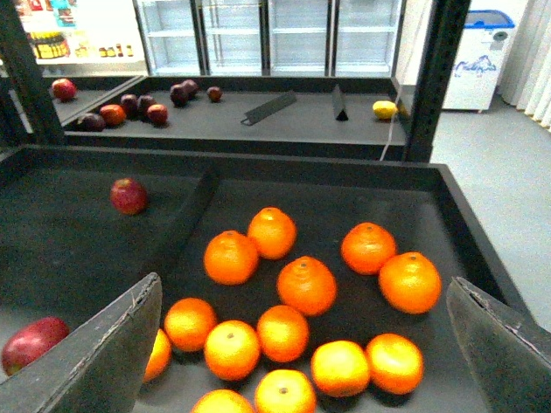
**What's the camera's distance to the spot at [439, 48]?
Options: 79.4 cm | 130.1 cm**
79.4 cm

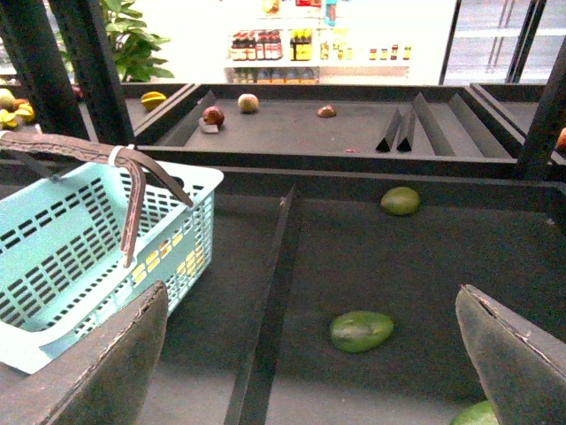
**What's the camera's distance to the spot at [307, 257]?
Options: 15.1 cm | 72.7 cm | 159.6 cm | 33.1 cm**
72.7 cm

